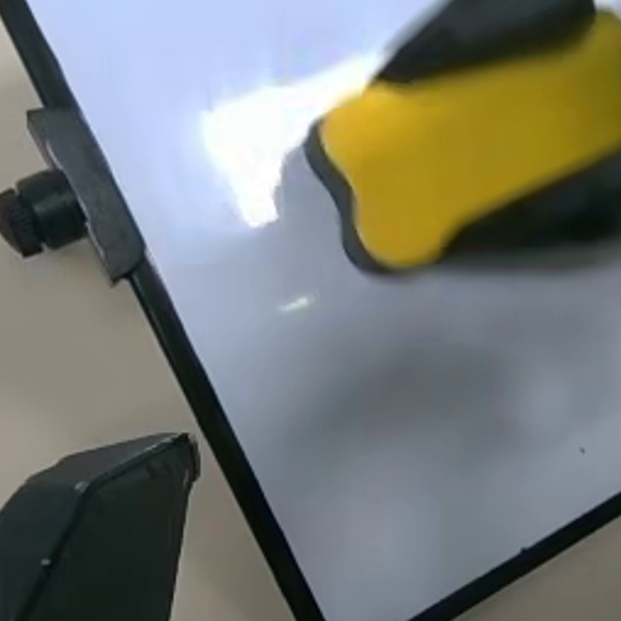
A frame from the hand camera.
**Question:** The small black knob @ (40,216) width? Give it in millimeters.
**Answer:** 14 millimeters

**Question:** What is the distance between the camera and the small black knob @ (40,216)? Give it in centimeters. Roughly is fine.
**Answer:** 16 centimeters

